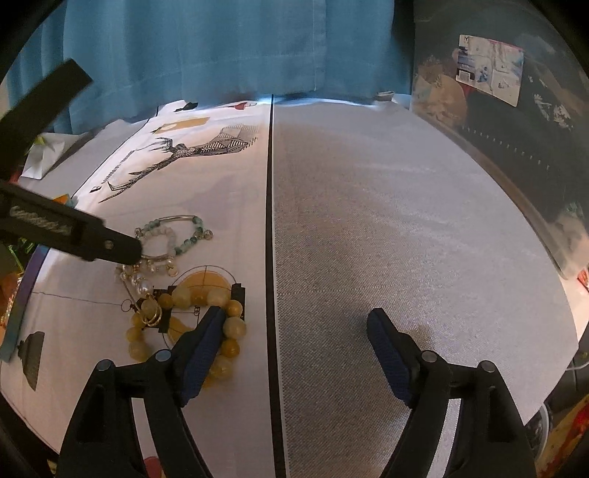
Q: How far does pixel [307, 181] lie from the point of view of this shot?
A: About 21.3 centimeters.
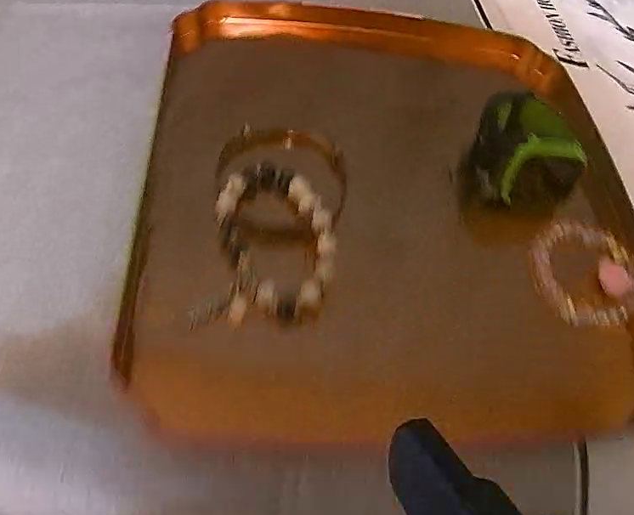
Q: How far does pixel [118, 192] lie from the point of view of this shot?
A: About 22.8 centimeters.
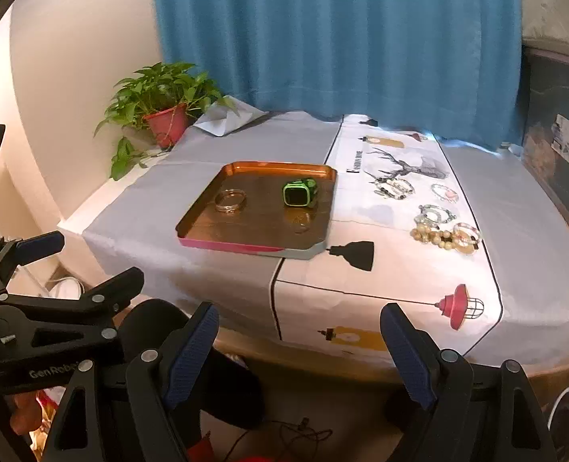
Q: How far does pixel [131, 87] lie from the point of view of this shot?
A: About 54.3 centimeters.
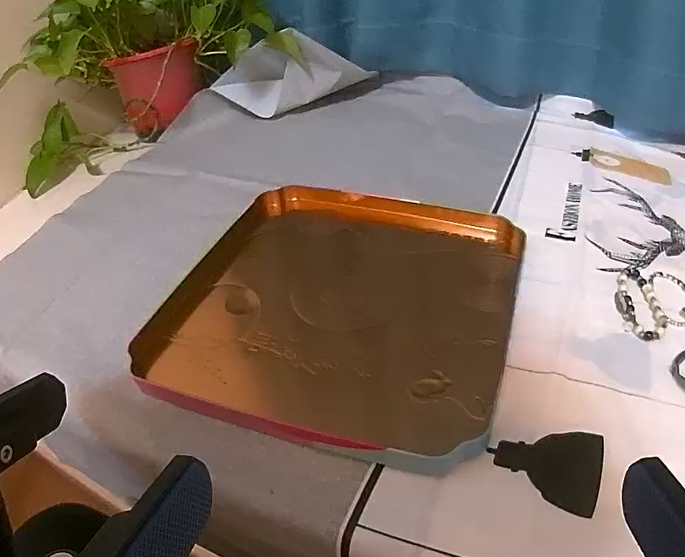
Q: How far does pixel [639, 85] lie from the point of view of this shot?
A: About 54.0 centimeters.
